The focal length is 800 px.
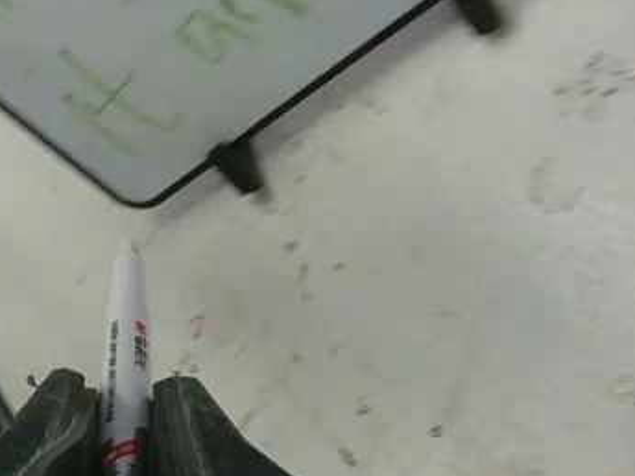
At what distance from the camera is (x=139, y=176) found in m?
0.451

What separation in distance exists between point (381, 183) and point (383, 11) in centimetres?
8.0

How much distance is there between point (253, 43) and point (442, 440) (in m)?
0.205

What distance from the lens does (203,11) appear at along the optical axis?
0.387 m

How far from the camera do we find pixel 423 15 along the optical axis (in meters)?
0.418

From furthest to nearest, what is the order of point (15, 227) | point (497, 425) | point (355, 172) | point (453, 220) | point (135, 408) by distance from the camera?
point (15, 227)
point (355, 172)
point (453, 220)
point (497, 425)
point (135, 408)

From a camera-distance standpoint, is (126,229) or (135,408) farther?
(126,229)

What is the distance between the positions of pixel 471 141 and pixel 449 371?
0.104m

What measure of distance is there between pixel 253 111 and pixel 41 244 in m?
0.221

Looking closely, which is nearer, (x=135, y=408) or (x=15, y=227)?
(x=135, y=408)

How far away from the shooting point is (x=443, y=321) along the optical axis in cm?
36.8

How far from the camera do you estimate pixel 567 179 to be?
356 mm

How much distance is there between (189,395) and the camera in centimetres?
12.0

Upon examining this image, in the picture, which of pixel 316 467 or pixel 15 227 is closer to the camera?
pixel 316 467

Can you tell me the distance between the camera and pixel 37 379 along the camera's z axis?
520mm

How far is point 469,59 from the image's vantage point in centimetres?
39.6

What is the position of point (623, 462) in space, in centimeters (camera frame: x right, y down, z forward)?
(10.8, 8.2, 31.5)

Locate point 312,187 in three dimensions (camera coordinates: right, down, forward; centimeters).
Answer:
(-0.4, -2.6, 42.9)

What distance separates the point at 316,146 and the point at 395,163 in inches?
1.95

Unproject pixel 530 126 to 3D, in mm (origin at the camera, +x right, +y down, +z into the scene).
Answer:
(87, -47, 372)

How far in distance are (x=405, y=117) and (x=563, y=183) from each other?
0.085m

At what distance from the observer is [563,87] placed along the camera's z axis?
14.50 inches

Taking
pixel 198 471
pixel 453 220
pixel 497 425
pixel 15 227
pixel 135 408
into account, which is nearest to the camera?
pixel 198 471
